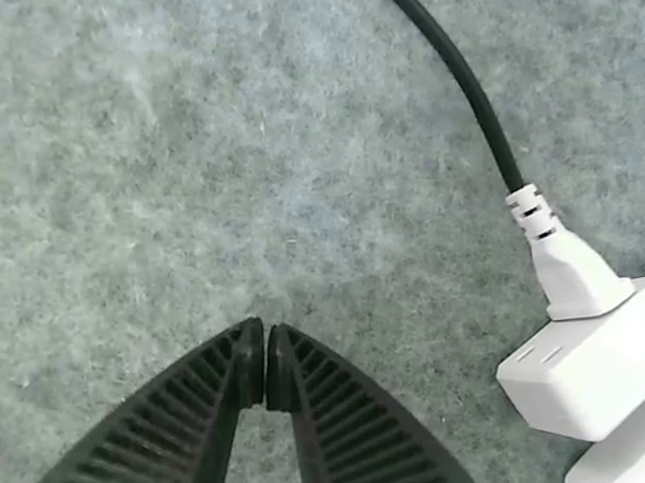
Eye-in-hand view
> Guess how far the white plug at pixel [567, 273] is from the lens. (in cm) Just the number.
15.2
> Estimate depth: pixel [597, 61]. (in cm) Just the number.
18.3
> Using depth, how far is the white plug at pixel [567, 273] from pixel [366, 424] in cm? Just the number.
8.6
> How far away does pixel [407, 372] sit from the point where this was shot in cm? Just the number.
15.7
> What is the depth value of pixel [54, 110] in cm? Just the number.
14.2
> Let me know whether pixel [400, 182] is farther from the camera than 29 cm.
Nope
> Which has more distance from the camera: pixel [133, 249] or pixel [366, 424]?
pixel [133, 249]
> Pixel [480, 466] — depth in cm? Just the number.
15.9
